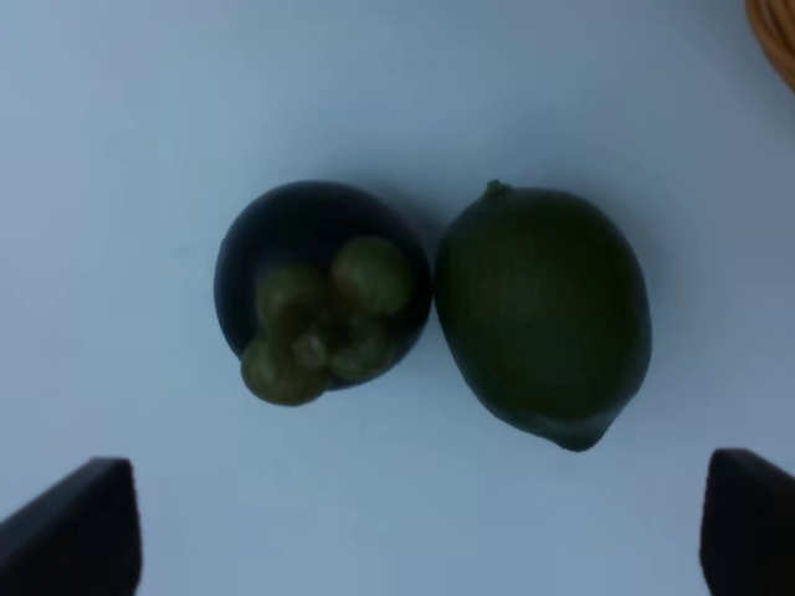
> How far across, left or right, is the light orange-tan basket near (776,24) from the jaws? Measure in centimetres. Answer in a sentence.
The arm's lateral step to align the jaws with the light orange-tan basket is 8.7 cm right.
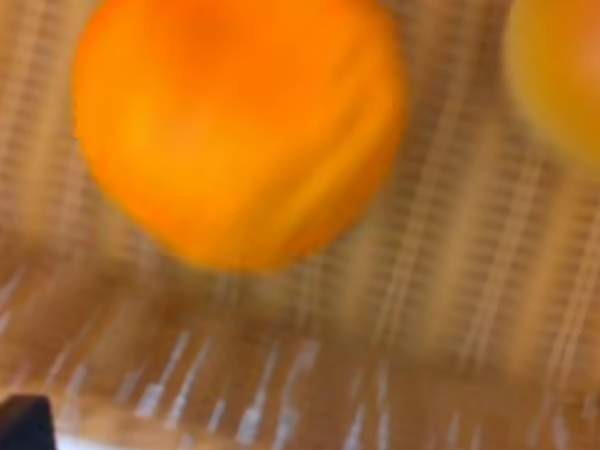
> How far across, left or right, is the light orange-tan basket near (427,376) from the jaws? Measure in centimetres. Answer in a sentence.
The arm's lateral step to align the jaws with the light orange-tan basket is 3.4 cm right.
